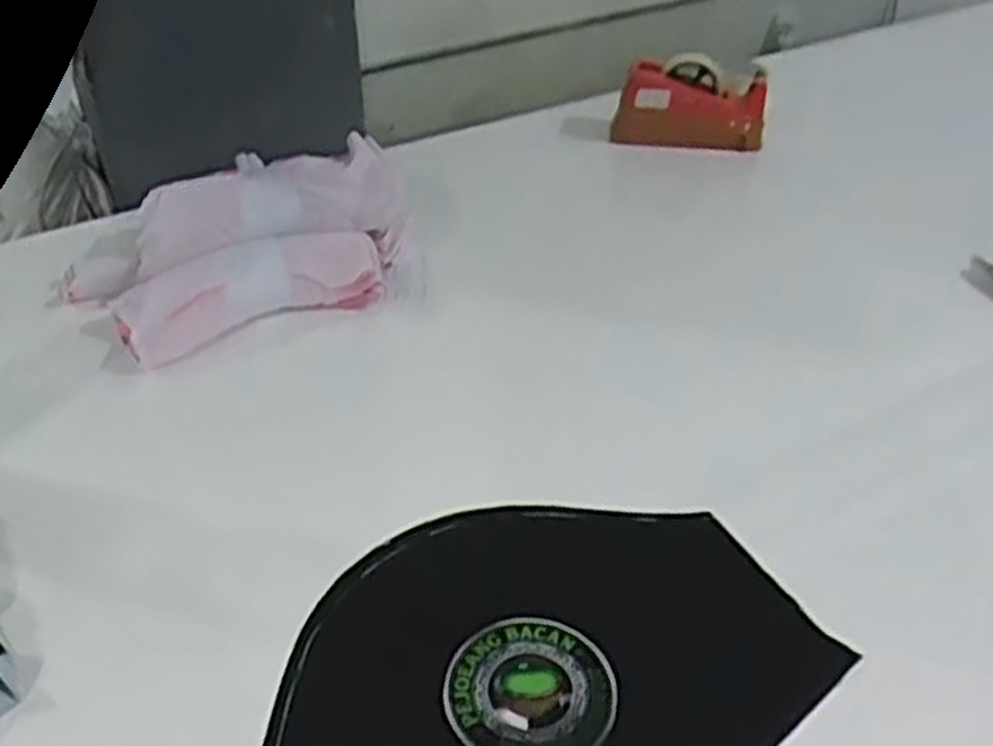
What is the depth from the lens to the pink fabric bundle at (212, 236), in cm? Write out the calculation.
Opposite edges: (63, 300), (406, 199)
Physical size across the line of sight: about 39.0 cm
Apparent size = sqrt((406 - 63)^2 + (300 - 199)^2) = 358 px
Focal length: about 950 px
Distance from the camera = focal length * physical size / apparent size = 950 * 39.0 / 358 = 103.5 cm
